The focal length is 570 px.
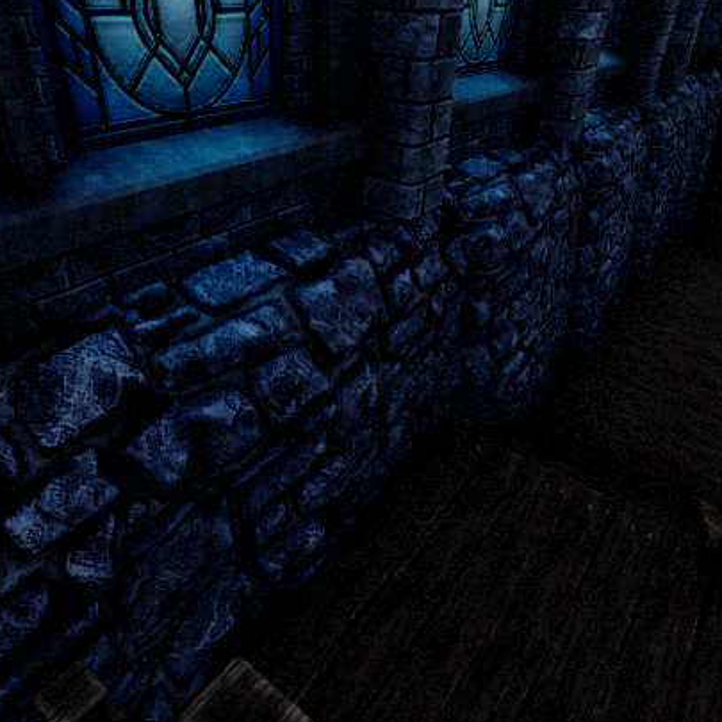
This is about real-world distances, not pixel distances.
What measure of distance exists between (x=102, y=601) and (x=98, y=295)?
4.30 feet

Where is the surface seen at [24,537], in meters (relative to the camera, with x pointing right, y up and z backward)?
(-1.20, -0.62, -2.06)

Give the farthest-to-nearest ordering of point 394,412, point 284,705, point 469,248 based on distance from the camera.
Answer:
point 469,248 > point 394,412 > point 284,705

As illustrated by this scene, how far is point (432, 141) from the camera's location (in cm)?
360

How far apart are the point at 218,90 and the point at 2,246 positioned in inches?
52.4

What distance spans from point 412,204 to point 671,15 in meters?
6.21

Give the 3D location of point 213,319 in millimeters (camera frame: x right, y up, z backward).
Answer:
(-741, 215, -2848)

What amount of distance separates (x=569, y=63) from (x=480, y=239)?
91.1 inches

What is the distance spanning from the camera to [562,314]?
7173 millimetres

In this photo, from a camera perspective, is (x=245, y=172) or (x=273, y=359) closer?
(x=245, y=172)

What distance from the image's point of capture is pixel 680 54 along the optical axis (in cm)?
886

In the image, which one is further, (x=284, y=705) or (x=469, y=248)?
(x=469, y=248)

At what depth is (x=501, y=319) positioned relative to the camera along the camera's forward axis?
202 inches

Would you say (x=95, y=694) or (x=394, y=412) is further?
(x=394, y=412)

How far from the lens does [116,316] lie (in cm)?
265

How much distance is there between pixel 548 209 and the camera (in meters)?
5.47

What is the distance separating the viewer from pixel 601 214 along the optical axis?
275 inches

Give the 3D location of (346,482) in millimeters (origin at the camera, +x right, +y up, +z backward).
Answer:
(-91, -774, -3749)

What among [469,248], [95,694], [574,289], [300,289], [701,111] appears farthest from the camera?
[701,111]

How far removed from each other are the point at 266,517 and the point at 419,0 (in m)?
2.96

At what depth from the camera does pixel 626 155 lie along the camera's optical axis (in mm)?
7290

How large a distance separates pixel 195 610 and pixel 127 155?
217 cm

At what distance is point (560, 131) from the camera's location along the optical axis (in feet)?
18.8
